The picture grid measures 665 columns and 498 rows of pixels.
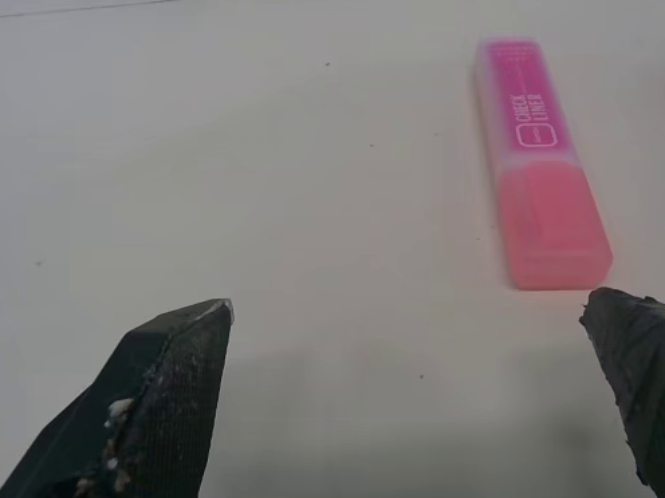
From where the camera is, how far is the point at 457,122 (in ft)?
0.613

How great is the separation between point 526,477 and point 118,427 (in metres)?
0.079

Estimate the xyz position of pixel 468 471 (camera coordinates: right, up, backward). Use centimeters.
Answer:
(2.8, -4.7, -10.7)

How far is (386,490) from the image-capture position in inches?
4.25

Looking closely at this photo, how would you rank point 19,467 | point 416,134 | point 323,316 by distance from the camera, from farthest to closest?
point 416,134 > point 323,316 > point 19,467

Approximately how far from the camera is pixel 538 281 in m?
0.135

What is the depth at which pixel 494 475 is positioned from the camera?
104mm

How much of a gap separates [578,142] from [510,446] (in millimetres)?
113

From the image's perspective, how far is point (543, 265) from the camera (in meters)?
0.132

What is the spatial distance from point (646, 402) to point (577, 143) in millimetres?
120

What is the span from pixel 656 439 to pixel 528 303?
0.210 ft

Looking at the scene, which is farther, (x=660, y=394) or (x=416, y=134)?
(x=416, y=134)

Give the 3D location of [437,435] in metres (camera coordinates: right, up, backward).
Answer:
(0.023, -0.041, -0.114)

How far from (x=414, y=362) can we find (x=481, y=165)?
0.251 ft

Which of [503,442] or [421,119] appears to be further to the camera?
[421,119]

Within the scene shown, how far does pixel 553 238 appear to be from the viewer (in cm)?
13.1

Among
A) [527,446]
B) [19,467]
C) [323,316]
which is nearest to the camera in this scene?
[19,467]

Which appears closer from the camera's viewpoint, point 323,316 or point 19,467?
point 19,467

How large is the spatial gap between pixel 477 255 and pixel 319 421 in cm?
6.5

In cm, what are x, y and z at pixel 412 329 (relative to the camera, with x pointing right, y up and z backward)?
(2.0, -2.1, -13.3)

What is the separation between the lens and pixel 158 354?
0.072 meters

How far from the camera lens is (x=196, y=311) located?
0.091 m

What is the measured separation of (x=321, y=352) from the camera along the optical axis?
13.1 cm
